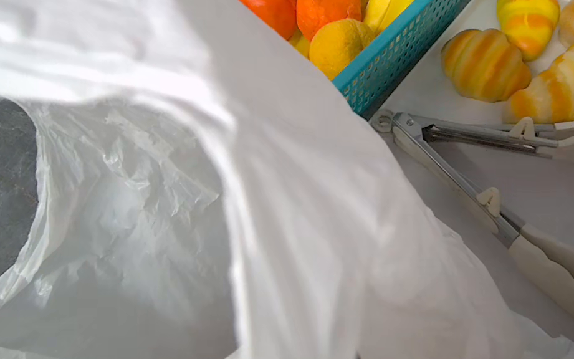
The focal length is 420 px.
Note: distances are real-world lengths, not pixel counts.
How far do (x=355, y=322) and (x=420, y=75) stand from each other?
1.289 ft

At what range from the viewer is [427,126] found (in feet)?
1.189

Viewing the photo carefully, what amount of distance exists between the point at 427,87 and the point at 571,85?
132 millimetres

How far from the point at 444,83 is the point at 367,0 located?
127mm

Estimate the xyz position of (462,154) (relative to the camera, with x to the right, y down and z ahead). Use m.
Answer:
(0.160, -0.023, 0.369)

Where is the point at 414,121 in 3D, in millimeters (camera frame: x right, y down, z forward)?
(116, -50, 367)

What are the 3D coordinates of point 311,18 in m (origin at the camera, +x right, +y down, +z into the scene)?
(0.026, -0.156, 0.413)

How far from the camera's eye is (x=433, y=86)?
0.420m

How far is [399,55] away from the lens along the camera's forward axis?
1.327ft

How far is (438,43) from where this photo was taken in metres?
0.441

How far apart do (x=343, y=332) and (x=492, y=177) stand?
32.5cm

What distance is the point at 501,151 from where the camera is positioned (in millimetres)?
360

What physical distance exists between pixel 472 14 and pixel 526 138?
7.45 inches

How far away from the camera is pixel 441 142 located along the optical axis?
0.375m

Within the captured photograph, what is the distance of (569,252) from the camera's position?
283mm

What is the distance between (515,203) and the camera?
34.1 centimetres

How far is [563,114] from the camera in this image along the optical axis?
343mm
